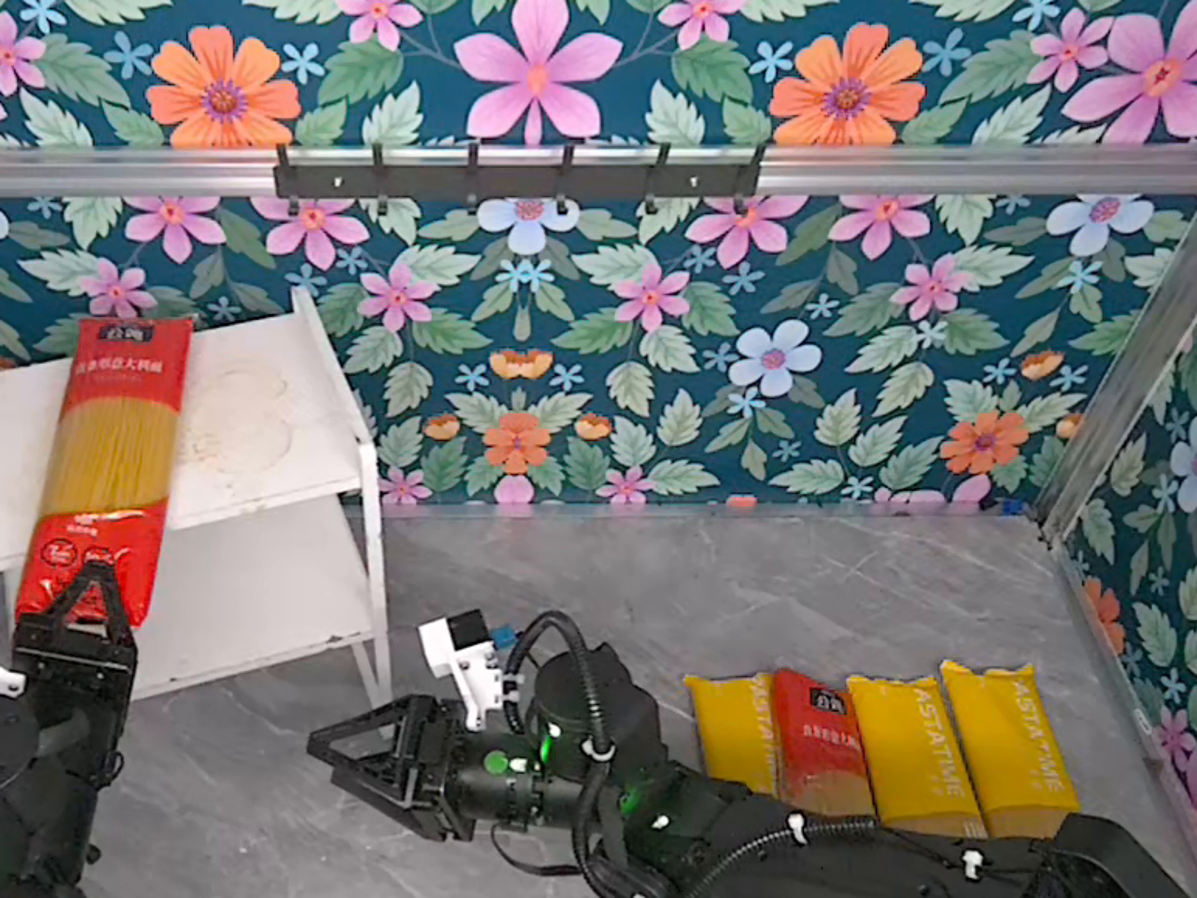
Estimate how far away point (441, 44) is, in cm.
87.9
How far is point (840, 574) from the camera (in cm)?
117.5
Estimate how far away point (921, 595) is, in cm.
116.1
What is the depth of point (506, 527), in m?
1.23
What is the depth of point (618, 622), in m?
1.15
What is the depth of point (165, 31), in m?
0.87
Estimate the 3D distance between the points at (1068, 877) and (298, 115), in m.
0.79
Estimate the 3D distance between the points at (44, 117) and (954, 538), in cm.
97.5
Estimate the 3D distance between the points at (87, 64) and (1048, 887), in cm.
87.5
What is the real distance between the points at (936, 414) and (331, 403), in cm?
68.0
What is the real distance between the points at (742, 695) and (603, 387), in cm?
34.0
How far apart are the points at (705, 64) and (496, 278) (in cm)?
25.8
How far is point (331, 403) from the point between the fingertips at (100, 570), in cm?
20.9
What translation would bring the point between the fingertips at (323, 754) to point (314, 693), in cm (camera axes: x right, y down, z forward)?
-4.6, -1.9, 31.8
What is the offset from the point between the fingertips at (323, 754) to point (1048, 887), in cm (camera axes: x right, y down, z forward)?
35.8, 3.0, -25.4
